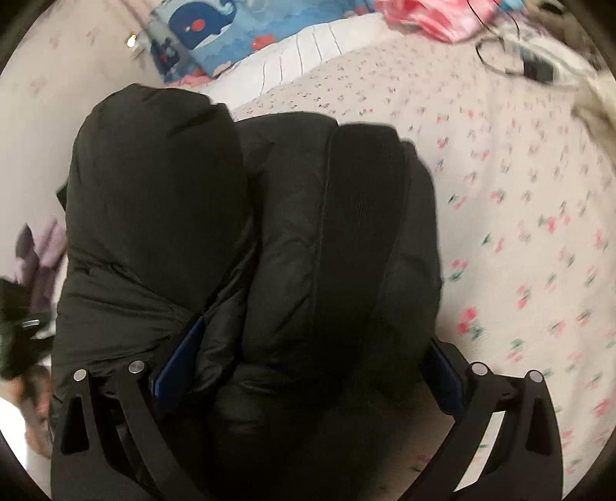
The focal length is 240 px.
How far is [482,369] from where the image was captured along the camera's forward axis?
63mm

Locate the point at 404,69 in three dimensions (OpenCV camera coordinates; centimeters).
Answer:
(20.6, -38.0, 35.8)

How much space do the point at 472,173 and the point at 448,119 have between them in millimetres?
112

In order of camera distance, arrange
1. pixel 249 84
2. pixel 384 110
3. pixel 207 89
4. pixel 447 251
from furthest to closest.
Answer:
pixel 207 89
pixel 249 84
pixel 384 110
pixel 447 251

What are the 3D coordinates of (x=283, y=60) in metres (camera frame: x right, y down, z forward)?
(-0.074, -0.614, 0.581)

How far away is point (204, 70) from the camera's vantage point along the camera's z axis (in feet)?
2.444

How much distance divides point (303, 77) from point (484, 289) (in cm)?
64.4

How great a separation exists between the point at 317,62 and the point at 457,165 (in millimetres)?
554

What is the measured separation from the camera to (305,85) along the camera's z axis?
1.597 ft

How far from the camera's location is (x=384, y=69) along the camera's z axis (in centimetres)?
38.3

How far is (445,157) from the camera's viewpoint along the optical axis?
231 mm

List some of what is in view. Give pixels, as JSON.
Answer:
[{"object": "cherry-print sheet", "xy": [531, 215]}, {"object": "black cable", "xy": [479, 53]}, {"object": "pink cloth", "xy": [435, 15]}, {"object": "bulky black puffer jacket", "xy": [250, 239]}]

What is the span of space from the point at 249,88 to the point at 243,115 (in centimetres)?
16.0

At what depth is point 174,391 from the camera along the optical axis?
6.8 cm

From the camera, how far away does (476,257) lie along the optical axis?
0.173m

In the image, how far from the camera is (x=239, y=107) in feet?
1.931

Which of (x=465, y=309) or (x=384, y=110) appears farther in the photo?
(x=384, y=110)

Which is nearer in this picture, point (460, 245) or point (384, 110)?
point (460, 245)
